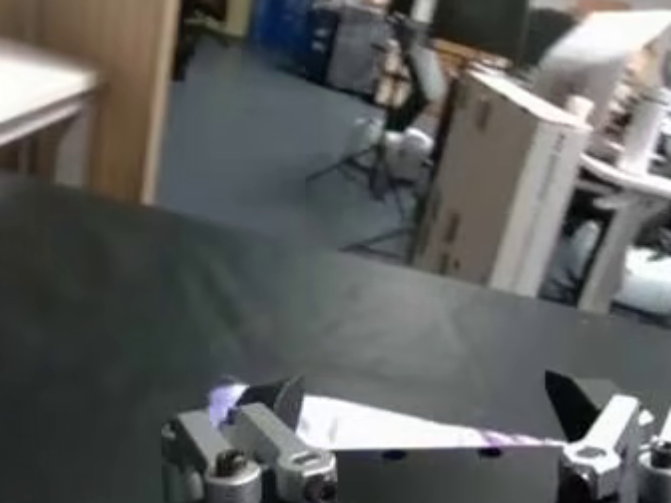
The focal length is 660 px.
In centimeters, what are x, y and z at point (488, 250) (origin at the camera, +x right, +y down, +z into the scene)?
(33.3, -0.2, 139.8)

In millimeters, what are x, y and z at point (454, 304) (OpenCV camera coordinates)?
(105, 46, 567)

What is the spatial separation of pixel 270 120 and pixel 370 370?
4.126 meters

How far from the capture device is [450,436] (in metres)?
0.397

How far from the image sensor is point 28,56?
1066 millimetres

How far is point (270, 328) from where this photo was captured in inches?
18.32

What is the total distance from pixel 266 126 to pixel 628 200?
3136mm

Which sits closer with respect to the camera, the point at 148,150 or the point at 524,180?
the point at 148,150

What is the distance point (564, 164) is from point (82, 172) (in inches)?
35.15

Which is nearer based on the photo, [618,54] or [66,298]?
[66,298]

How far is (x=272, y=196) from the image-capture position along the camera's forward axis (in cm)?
313.8

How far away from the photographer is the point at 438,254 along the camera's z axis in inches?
72.19

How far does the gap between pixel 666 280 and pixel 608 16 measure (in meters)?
1.184

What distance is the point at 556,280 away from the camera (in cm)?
282.7

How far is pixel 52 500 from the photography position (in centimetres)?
29.6

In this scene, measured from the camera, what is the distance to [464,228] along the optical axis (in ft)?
5.330

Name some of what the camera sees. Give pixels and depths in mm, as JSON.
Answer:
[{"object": "shirt", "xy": [382, 432], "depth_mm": 387}]
